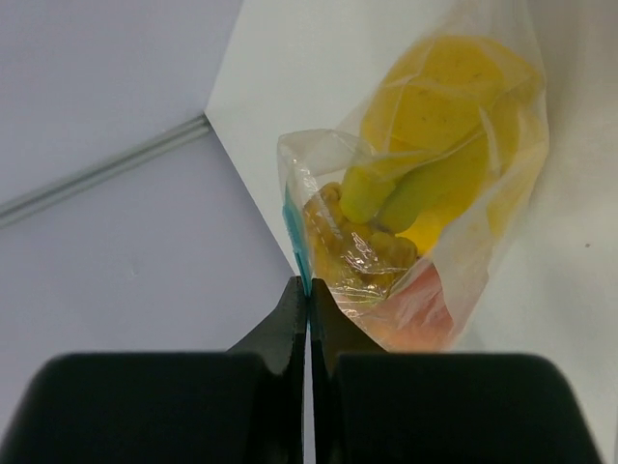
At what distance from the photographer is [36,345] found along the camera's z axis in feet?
2.194

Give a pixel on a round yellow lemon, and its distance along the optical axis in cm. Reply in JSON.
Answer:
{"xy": [449, 87], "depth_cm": 17.0}

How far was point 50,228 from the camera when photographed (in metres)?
0.685

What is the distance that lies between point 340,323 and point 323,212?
66 mm

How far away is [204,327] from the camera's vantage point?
78.2 cm

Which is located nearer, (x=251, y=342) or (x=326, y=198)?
(x=251, y=342)

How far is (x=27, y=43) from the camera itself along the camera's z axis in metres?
0.307

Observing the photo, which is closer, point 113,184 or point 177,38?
point 177,38

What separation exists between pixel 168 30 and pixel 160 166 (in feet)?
1.320

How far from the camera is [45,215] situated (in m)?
0.682

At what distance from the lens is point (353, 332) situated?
9.1 centimetres

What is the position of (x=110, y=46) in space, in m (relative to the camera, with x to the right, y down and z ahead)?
(-0.201, -0.187, 0.370)

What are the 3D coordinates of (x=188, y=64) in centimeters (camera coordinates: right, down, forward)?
(-16.6, -23.0, 50.3)

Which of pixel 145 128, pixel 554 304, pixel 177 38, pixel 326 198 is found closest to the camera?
pixel 326 198

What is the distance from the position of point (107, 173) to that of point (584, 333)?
0.757m

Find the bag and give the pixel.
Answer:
[502,193]

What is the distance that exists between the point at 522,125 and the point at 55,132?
53.8cm

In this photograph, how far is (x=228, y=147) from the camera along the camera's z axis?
0.744m

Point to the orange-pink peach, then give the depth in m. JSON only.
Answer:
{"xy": [420, 314], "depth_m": 0.189}

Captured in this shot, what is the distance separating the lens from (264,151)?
598 mm
